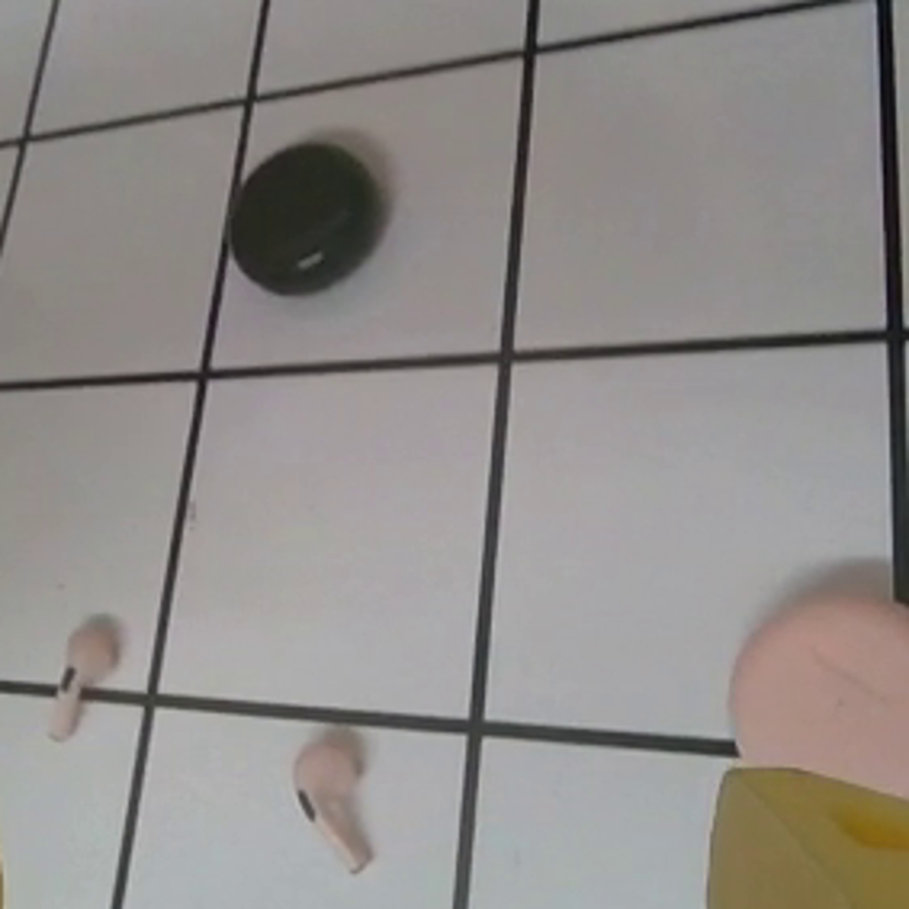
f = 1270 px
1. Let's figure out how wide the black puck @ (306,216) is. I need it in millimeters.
approx. 48 mm
